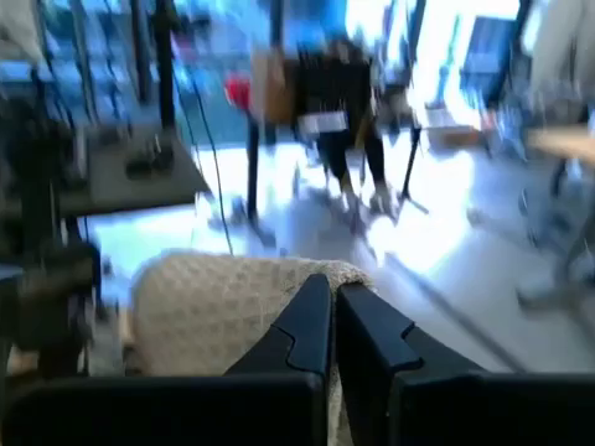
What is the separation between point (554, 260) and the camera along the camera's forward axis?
8.940 feet

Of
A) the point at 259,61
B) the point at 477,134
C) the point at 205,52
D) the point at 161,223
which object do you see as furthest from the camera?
the point at 477,134

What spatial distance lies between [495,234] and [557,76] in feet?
5.267

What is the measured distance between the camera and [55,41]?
245.5 centimetres

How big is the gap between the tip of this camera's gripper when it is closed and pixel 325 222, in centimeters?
284.8

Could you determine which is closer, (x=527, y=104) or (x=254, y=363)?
(x=254, y=363)

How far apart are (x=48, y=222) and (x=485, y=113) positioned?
183.39 inches

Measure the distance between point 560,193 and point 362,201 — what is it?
72.77 inches

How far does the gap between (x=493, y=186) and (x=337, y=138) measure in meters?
1.910

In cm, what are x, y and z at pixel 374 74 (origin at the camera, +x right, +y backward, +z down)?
(47.7, -248.0, -91.2)

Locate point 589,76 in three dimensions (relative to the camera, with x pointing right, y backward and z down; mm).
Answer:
(2323, -3181, -1170)

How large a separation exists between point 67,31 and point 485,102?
389.7 cm

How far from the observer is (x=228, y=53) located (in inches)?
128.91

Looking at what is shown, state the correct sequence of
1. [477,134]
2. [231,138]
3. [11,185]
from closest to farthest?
[11,185] < [231,138] < [477,134]

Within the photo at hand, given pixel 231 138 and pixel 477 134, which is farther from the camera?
pixel 477 134

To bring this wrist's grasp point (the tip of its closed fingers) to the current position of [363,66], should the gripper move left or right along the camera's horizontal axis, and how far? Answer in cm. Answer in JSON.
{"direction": "right", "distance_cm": 38.6}

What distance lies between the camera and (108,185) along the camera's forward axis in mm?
907

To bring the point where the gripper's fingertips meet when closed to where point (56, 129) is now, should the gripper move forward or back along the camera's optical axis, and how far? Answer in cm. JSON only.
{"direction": "forward", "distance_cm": 44.5}

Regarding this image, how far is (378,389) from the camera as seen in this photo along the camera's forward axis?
66 millimetres

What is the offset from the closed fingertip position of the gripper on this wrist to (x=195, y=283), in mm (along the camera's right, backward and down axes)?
(-46, -32, 2)

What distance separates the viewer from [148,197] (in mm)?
902

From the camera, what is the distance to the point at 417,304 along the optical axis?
88.26 inches

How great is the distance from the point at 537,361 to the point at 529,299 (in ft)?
1.687

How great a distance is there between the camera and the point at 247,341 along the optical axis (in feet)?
0.406

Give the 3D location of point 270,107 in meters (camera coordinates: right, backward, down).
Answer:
(-0.158, -2.390, -0.686)

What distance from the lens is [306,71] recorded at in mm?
2328

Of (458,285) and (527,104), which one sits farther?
(527,104)
